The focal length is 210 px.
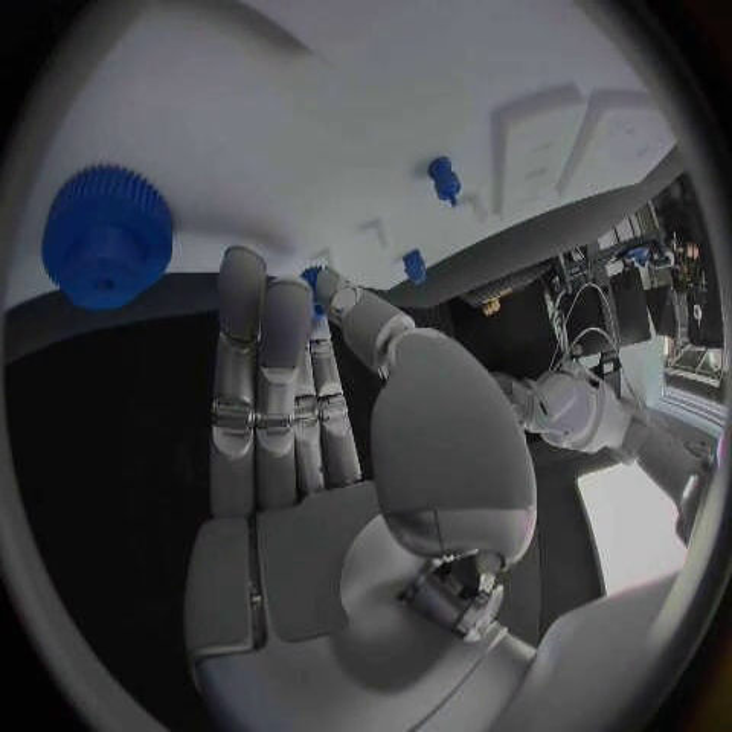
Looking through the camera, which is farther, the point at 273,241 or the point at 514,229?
the point at 514,229

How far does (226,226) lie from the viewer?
0.266 ft

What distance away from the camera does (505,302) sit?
212.5 centimetres

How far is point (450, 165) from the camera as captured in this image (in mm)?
84

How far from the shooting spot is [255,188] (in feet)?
0.230

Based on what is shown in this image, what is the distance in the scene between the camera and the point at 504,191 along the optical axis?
10.7cm

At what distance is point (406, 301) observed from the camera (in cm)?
43.4

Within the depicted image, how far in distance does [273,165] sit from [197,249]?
5.7 cm

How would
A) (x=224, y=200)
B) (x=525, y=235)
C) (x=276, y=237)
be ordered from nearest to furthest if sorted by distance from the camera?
(x=224, y=200) → (x=276, y=237) → (x=525, y=235)

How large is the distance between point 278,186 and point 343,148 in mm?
32

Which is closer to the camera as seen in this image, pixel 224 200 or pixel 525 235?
pixel 224 200

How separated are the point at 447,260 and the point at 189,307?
0.983 ft

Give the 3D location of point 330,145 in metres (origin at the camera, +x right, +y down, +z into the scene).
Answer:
(-0.012, -0.071, 0.065)

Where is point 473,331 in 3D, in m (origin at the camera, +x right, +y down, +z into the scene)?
(1.458, -0.345, 2.406)

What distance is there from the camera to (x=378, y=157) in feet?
0.255

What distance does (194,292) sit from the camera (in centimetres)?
12.2

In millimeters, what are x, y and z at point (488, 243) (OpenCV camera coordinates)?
(172, -130, 226)

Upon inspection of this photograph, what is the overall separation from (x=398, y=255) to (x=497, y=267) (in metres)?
0.332

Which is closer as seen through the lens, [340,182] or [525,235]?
[340,182]

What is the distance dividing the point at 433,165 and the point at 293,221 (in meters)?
0.080

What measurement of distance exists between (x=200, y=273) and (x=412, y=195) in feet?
0.468

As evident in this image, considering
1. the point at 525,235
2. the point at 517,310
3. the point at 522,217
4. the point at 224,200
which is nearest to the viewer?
the point at 224,200

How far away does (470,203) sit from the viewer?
12.8 centimetres
